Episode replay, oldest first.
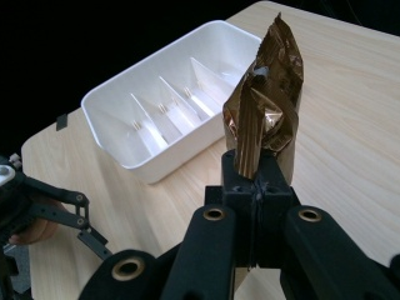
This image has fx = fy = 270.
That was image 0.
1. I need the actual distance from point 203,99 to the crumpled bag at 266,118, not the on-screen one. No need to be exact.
14 inches
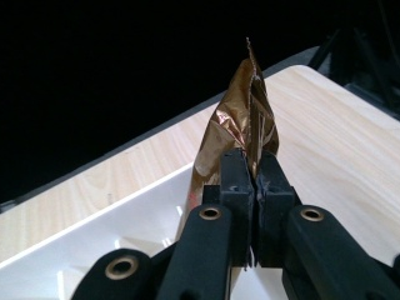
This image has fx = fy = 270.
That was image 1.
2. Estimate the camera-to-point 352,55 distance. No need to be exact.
46 inches
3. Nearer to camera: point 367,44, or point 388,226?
point 388,226
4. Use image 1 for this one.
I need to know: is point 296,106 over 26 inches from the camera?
no
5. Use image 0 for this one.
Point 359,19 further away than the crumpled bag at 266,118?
yes
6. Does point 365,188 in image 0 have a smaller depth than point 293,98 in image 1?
yes
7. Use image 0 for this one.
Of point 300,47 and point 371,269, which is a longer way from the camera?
point 300,47
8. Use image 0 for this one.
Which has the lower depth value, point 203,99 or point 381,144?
point 381,144
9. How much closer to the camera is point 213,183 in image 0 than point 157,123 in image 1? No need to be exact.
26 inches
